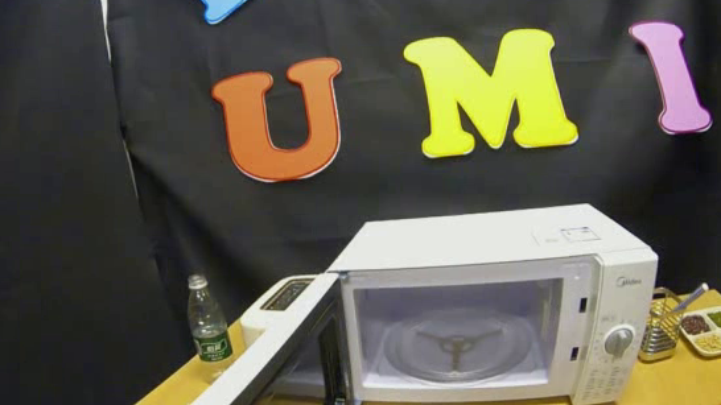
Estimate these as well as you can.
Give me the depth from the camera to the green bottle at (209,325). ~59.0 cm
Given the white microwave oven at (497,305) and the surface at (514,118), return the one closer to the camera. the white microwave oven at (497,305)
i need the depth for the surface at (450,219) ~67.7 cm
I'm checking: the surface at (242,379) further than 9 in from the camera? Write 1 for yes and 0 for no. 1
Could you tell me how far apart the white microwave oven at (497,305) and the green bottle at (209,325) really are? ~47.7 cm
